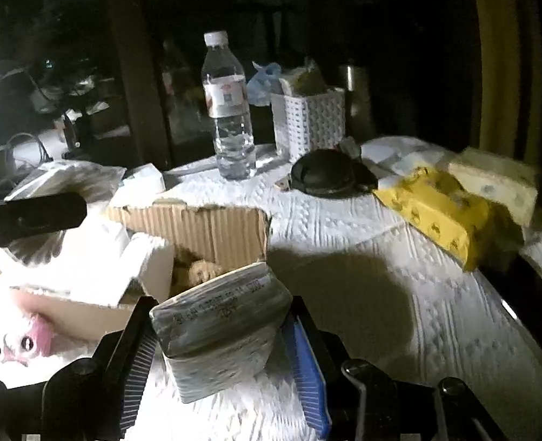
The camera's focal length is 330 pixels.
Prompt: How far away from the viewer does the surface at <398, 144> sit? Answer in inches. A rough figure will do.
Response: 19 inches

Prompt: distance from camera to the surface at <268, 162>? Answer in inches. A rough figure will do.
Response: 22 inches

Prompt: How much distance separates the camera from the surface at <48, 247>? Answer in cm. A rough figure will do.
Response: 14 centimeters

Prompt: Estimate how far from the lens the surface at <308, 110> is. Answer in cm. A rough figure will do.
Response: 48 centimeters

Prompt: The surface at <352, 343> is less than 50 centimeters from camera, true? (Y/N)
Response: Y

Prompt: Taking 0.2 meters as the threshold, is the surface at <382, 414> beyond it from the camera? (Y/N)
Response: N

